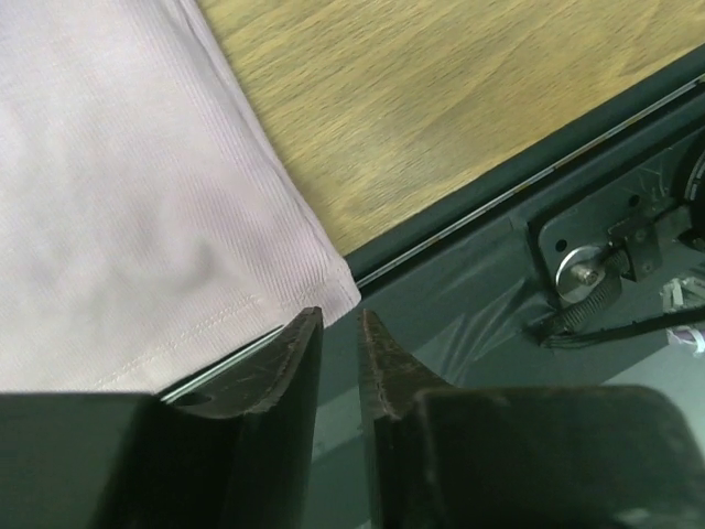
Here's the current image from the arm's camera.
How far is the fabric @ (162, 241) laterally from where the fingertips are in cm? Answer in JSON. Use signs: + is left. Answer: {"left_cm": 6.9}
find the forward offset of the fabric @ (162, 241) from the fingertips along the approach axis
Give it in cm. Answer in JSON. Answer: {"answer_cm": 3.3}
